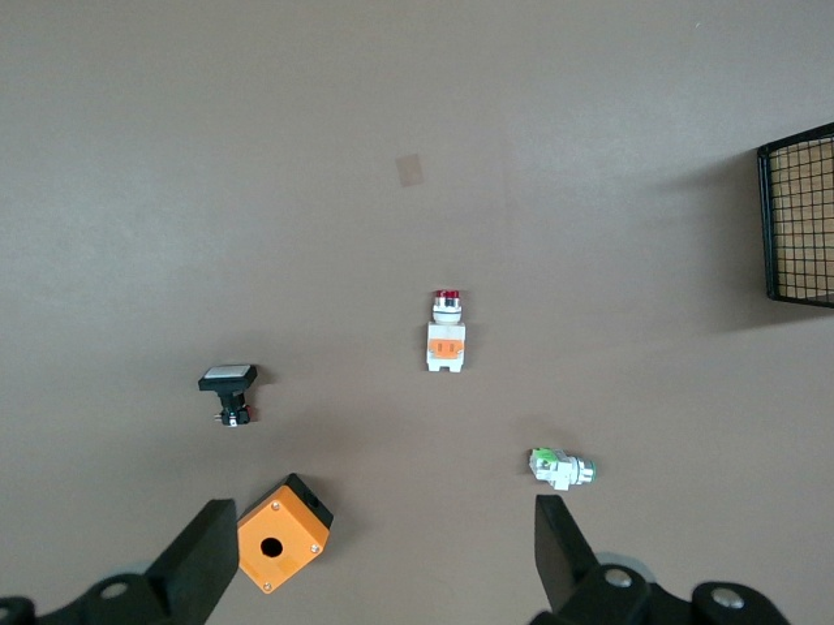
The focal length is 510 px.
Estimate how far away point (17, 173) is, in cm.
50.7
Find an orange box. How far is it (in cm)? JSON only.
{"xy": [284, 530], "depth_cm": 49.6}
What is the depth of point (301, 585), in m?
0.575
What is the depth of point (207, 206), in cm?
51.2
